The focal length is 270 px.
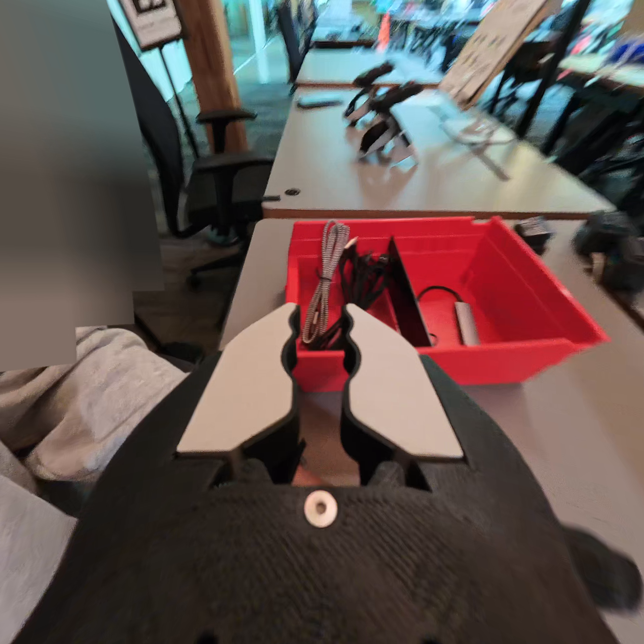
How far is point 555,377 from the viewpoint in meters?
0.330

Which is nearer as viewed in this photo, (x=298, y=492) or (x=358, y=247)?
(x=298, y=492)

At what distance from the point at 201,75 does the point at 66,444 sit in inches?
66.81

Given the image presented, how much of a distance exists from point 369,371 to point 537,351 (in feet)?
0.777

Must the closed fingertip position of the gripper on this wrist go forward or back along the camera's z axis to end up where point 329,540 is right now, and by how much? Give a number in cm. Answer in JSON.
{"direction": "back", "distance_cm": 9.9}

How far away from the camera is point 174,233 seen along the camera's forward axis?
0.953 m

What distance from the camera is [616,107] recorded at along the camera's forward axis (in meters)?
1.630

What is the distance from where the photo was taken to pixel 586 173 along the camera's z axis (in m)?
2.243

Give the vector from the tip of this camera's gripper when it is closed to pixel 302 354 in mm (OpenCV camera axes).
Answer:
(-17, 35, 83)

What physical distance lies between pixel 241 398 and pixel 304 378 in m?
0.202

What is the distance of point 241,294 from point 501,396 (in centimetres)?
37.5

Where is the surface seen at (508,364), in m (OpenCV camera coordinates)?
(0.185, 0.042, 0.268)

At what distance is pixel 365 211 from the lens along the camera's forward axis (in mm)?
575

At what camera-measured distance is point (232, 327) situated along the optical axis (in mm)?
378

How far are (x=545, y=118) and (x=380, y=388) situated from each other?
5.094 metres

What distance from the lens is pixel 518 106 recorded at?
359.4cm

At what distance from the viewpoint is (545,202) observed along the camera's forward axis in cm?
59.8

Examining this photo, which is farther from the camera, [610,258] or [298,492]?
[610,258]

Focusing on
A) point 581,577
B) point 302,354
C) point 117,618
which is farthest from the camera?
point 302,354

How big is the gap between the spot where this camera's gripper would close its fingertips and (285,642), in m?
0.120

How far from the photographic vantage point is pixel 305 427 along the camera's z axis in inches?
11.52

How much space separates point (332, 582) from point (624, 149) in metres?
3.331

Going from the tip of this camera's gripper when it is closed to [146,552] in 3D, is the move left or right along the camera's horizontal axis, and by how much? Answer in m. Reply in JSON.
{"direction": "left", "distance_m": 0.029}

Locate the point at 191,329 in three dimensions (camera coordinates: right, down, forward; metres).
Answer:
(-0.626, 0.034, 1.291)

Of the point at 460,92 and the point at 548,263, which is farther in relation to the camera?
the point at 460,92

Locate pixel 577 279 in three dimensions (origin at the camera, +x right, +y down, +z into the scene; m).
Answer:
(0.419, -0.070, 0.444)

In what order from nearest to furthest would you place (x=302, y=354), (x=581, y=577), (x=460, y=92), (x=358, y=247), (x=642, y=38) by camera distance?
1. (x=581, y=577)
2. (x=302, y=354)
3. (x=358, y=247)
4. (x=460, y=92)
5. (x=642, y=38)
